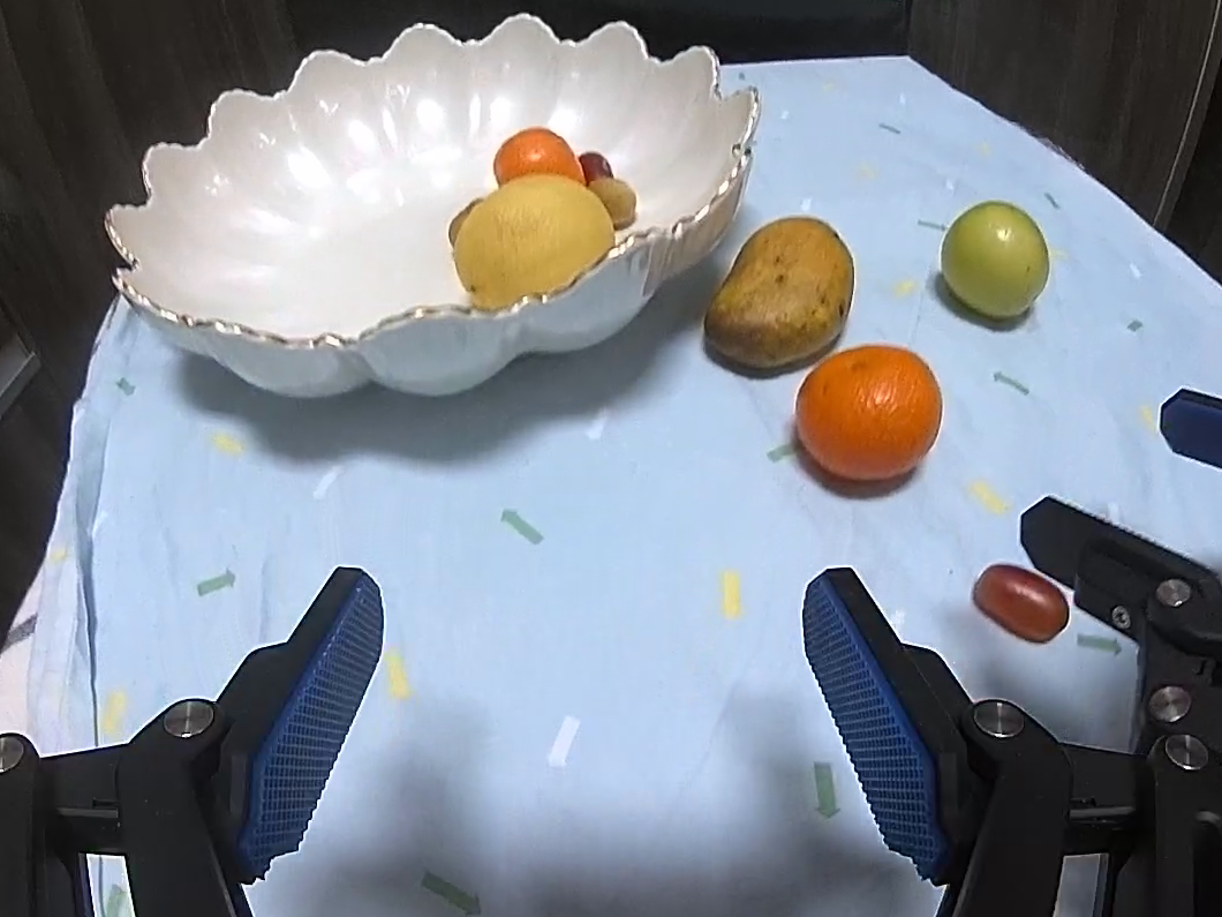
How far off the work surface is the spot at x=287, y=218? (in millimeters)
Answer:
16 millimetres.
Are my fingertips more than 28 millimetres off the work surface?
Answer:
Yes.
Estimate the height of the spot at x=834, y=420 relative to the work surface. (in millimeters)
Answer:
25 millimetres.
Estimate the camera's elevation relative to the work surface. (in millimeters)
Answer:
178 millimetres.
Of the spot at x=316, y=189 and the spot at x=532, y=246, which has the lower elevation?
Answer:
The spot at x=316, y=189.
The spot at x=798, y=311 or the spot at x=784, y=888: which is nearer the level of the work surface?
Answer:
The spot at x=784, y=888.
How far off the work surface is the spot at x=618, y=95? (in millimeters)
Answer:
38 millimetres.
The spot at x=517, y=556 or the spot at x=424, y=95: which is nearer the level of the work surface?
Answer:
The spot at x=517, y=556.
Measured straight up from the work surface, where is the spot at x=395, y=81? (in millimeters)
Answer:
50 millimetres.
